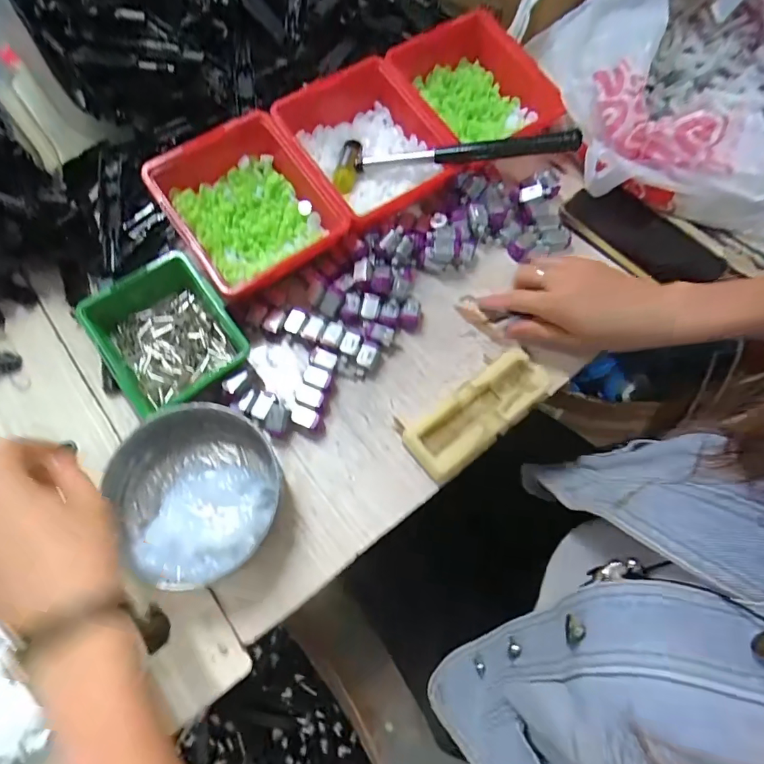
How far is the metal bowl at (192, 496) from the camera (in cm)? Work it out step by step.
Edge pixels: (192, 403), (192, 590)
True span: about 15.4 cm
Apparent span = 590 - 403 = 187 px
Focal length: about 450 px
Depth = focal length * true span / apparent span = 450 * 15.4 / 187 = 37.1 cm
